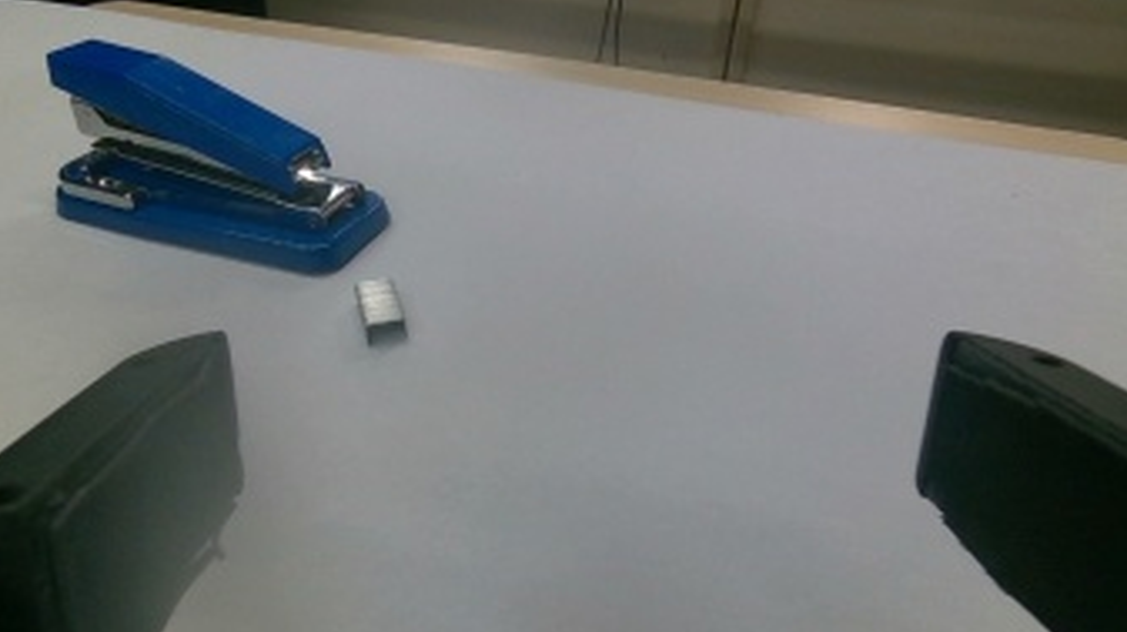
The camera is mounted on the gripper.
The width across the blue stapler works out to 58 mm.
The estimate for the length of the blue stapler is 123 mm.
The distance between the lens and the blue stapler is 272 mm.
